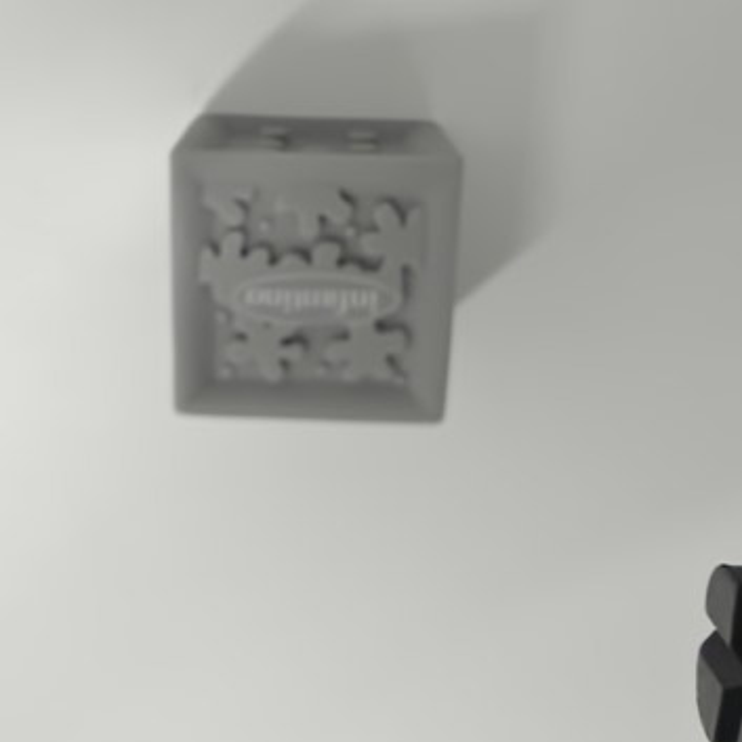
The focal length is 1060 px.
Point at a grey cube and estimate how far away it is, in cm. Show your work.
Pixel: (316, 228)
Opposite edges: (174, 264), (455, 272)
Size in the image = sqrt((455 - 174)**2 + (272 - 264)**2) = 281 px
Actual size ~ 5.4 cm
Depth = focal length * actual size / size in the image = 1060 * 5.4 / 281 = 20.4 cm
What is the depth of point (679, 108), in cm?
24.5
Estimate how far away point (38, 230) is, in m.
0.254
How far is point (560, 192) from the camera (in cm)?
25.1
